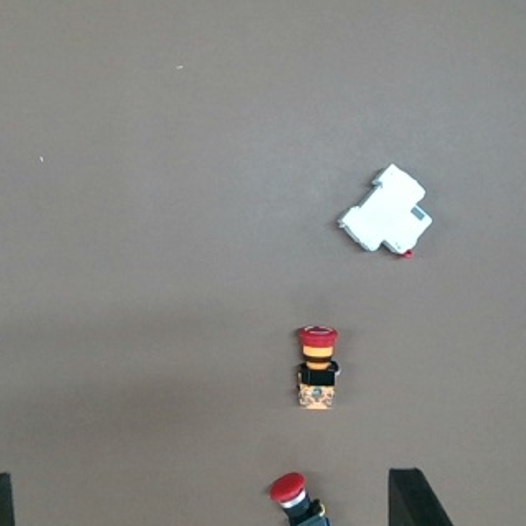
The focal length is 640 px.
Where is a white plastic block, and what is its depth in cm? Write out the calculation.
Pixel: (391, 221)
Endpoints: (364, 248), (417, 185)
Span in pixels = sqrt((417 - 364)^2 + (248 - 185)^2) = 82 px
True span ≈ 7.8 cm
Depth = focal length * true span / span in pixels = 640 * 7.8 / 82 = 60.9 cm
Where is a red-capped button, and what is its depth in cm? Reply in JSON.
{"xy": [289, 487], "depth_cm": 63.0}
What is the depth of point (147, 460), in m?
0.653
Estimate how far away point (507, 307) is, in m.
0.645
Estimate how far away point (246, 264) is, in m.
0.646
